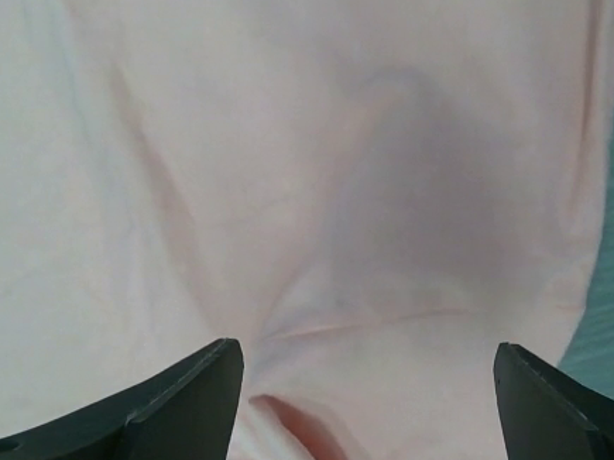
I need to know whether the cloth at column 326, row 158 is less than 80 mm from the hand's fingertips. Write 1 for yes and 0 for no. 0
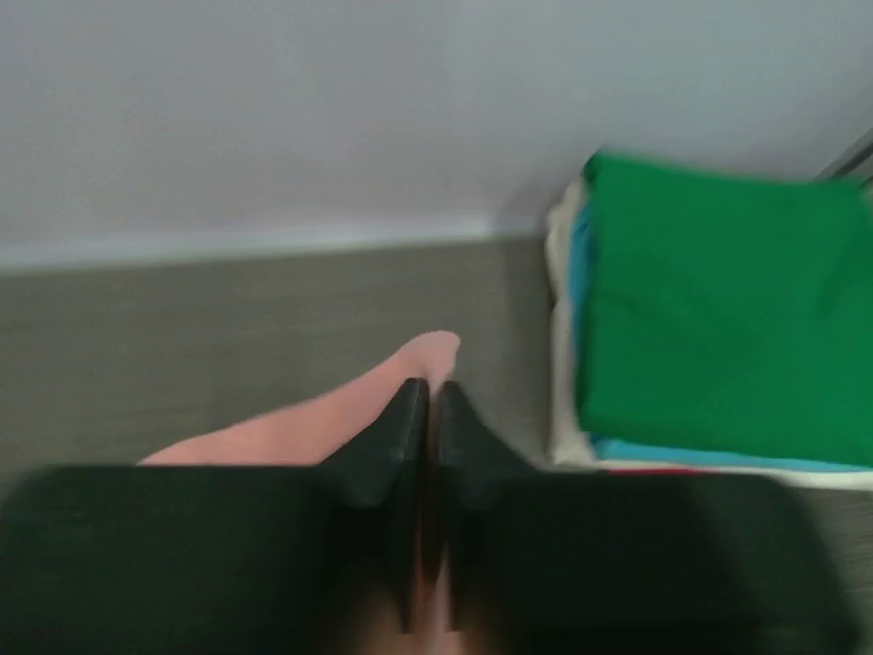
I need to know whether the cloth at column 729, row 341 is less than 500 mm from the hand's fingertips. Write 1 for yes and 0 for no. 1
